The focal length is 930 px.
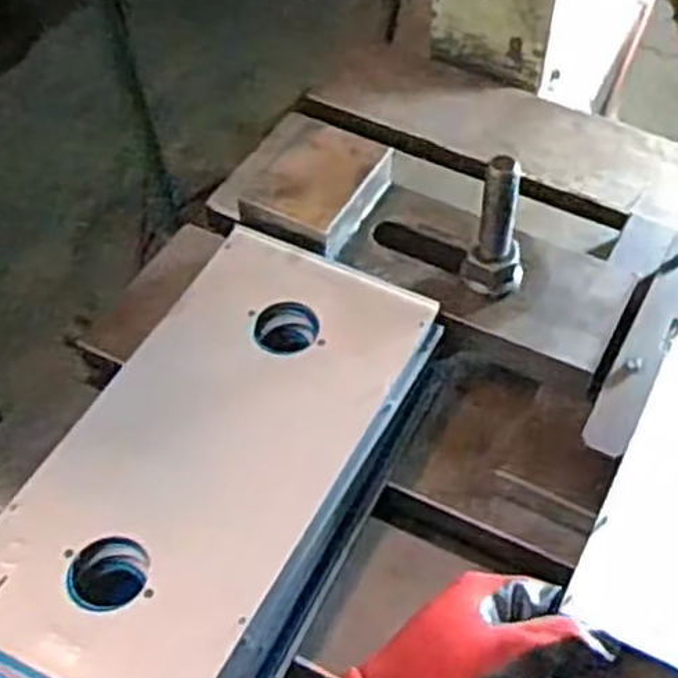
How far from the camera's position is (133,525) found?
1.657ft

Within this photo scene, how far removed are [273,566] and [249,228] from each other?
230 millimetres

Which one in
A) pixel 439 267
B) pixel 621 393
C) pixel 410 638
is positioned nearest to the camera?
pixel 410 638

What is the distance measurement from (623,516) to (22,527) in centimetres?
31.1

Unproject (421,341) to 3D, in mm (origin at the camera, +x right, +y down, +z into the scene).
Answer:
(50, 2, 559)

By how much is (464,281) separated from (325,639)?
0.238 metres

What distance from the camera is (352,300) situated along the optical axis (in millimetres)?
577

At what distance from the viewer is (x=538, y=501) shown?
0.554 metres

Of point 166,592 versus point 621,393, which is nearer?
point 166,592

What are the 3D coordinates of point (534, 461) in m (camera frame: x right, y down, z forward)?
(0.120, 0.075, 0.561)

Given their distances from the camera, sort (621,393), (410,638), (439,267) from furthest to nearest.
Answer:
(439,267) > (621,393) > (410,638)

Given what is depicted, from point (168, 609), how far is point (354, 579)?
113 millimetres

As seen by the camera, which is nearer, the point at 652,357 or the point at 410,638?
the point at 410,638

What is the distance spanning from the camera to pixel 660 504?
19.19 inches

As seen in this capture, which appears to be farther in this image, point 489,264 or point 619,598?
point 489,264

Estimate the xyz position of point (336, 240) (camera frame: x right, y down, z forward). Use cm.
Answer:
(0.0, -6.3, 60.2)

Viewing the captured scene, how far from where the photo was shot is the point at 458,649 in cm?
41.9

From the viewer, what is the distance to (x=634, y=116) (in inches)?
72.25

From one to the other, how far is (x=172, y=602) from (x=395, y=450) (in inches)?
6.59

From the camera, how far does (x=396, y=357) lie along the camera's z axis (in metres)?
0.550

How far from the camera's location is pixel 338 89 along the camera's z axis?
83.2 centimetres

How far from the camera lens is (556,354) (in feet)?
1.871

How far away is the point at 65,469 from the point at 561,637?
27.4 centimetres
